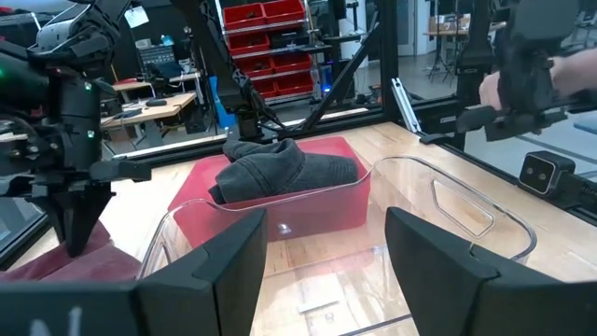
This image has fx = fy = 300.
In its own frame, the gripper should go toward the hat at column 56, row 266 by 28.9 centimeters to the left and 16.3 centimeters down.
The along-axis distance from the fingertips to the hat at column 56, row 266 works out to 18.4 centimeters.
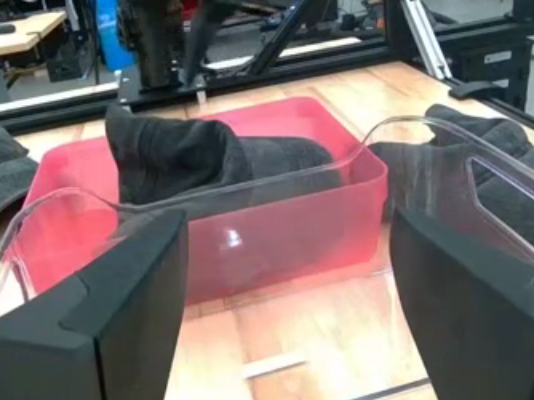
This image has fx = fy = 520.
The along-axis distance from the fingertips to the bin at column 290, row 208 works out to 22.1 centimeters.
